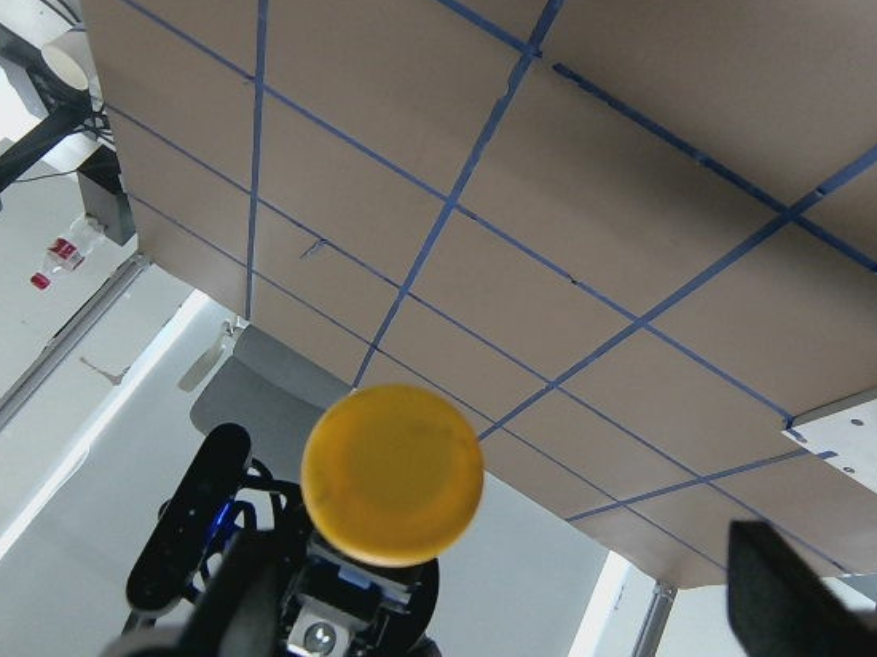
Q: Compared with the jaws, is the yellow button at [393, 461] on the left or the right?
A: left
